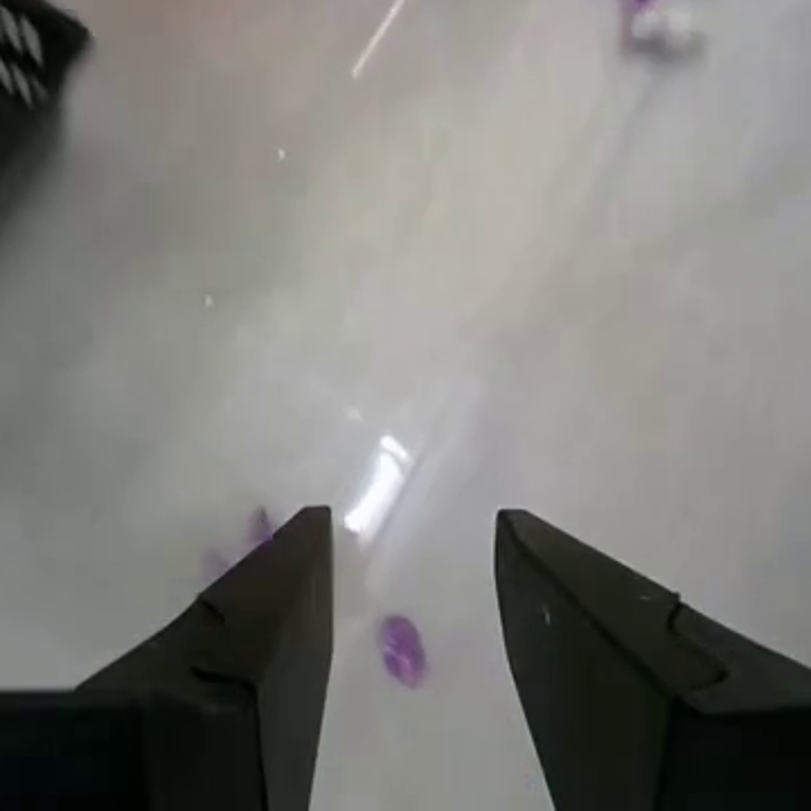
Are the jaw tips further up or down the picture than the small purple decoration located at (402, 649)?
up
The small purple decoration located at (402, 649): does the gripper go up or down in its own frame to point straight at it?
down
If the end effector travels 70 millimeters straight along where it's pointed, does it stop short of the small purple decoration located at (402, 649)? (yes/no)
yes
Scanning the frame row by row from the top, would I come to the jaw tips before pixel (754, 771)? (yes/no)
yes
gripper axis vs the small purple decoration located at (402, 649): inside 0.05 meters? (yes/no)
no
